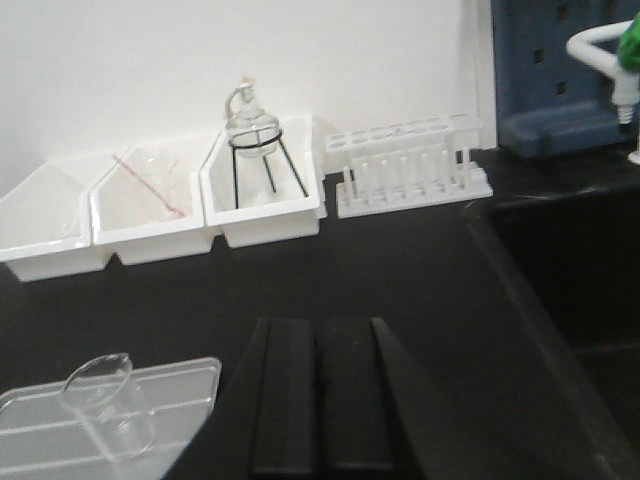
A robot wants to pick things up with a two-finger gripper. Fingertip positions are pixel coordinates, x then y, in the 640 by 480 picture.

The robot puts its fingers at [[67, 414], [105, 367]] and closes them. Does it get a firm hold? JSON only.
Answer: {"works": true}

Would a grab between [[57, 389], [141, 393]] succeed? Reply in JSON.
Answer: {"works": true}

